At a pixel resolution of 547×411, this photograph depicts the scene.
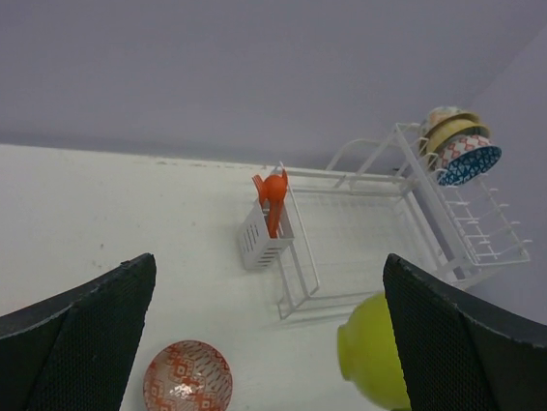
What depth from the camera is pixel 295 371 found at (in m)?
0.615

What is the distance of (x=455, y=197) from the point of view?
97.2 centimetres

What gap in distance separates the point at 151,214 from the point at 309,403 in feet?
1.386

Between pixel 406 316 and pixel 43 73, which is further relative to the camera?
pixel 43 73

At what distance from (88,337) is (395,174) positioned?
1.075 m

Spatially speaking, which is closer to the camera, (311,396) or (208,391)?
(208,391)

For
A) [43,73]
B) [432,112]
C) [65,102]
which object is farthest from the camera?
[432,112]

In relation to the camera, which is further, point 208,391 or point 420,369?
point 208,391

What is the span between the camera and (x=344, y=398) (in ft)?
2.030

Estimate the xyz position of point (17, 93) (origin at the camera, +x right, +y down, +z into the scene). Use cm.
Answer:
(-40.4, -17.7, 60.8)

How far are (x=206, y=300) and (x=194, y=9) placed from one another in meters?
0.456

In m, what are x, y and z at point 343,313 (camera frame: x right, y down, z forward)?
(0.136, 0.210, 0.720)

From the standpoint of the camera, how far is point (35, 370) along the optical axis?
3.28 inches

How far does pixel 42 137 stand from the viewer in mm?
686

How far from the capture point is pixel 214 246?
2.295ft

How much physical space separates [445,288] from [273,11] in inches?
23.90

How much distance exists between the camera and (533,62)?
804 mm

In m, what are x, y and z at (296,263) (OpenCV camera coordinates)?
(0.038, 0.097, 0.627)

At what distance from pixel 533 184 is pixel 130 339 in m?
0.918

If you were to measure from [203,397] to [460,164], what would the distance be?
0.566 m

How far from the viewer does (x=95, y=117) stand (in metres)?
0.684

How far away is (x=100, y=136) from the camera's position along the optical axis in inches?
28.41

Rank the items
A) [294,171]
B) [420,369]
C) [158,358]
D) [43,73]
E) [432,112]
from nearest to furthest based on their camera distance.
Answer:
[420,369], [158,358], [43,73], [432,112], [294,171]
